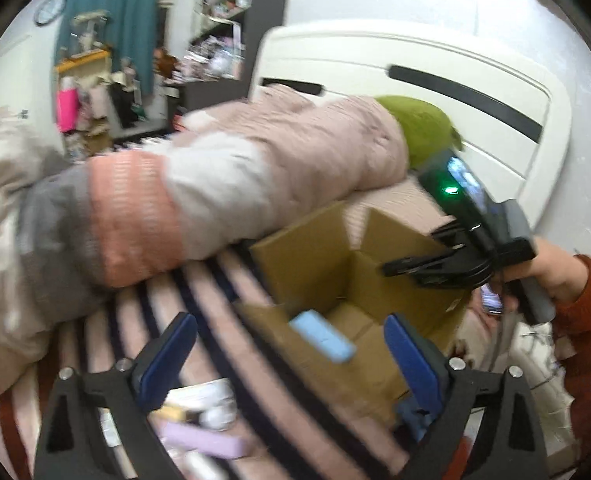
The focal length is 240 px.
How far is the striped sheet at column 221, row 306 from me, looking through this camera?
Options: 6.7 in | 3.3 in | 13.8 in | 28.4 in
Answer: 13.8 in
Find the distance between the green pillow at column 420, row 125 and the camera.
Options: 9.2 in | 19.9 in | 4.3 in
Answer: 19.9 in
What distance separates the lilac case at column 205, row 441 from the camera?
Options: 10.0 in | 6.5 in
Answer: 6.5 in
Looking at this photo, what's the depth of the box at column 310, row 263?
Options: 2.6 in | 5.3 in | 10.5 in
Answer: 10.5 in
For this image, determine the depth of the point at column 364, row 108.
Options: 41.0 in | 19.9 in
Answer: 19.9 in
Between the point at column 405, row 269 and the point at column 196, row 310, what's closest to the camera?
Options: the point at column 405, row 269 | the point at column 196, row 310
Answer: the point at column 405, row 269
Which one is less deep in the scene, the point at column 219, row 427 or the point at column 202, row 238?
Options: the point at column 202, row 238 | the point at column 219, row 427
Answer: the point at column 219, row 427
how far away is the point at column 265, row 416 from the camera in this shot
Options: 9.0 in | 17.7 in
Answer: 9.0 in
